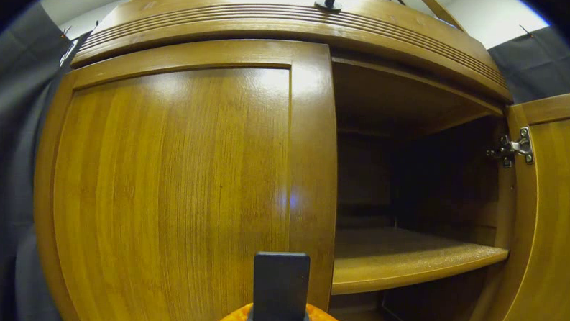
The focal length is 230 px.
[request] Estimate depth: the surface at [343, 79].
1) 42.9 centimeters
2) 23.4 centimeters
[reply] 2)
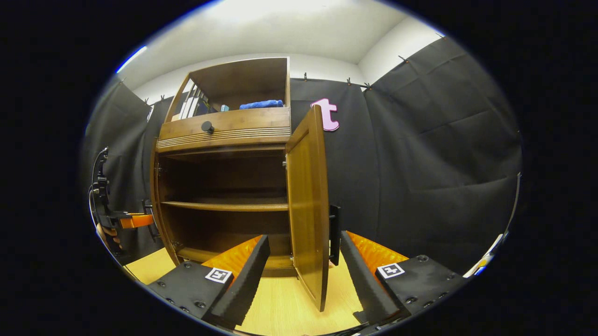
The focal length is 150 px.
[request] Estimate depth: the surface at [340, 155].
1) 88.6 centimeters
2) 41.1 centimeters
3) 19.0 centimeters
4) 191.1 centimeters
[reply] 1)
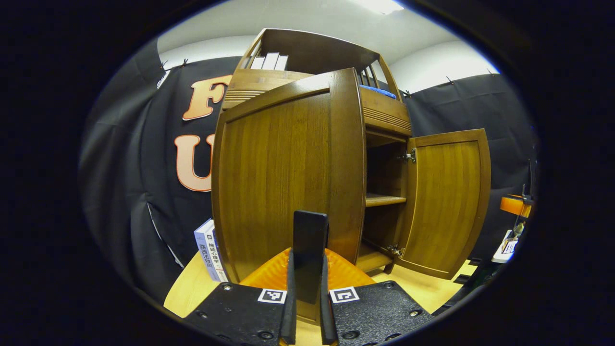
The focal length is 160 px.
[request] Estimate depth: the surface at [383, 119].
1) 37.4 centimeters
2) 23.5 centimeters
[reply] 1)
